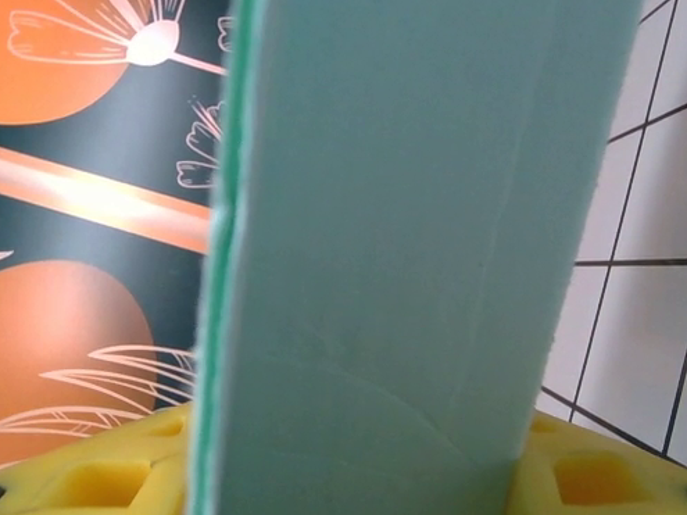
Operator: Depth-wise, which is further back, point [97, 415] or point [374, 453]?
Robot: point [97, 415]
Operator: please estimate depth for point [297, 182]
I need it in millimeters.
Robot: roughly 59 millimeters
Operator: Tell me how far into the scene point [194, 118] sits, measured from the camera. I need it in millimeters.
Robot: roughly 514 millimeters
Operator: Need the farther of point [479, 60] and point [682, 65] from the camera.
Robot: point [682, 65]
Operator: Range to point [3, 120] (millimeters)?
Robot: roughly 509 millimeters
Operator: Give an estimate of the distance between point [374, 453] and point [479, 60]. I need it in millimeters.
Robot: roughly 47 millimeters
